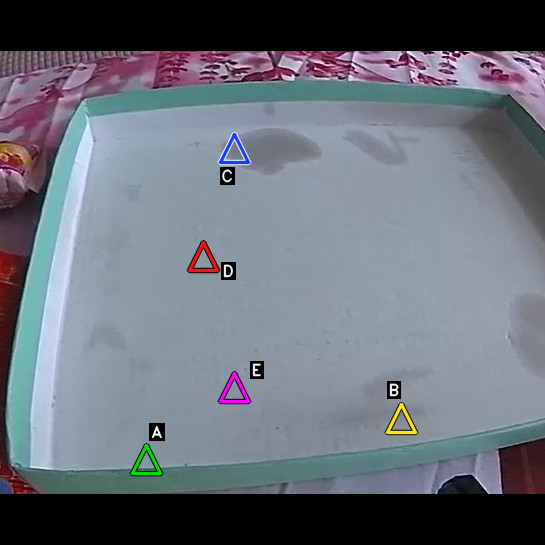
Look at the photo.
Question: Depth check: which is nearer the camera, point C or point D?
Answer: point D

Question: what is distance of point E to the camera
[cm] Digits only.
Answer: 19.3

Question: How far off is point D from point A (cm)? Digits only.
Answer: 10.2

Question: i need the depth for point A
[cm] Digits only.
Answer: 17.1

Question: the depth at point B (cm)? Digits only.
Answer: 18.7

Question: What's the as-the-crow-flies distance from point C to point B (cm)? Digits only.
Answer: 18.6

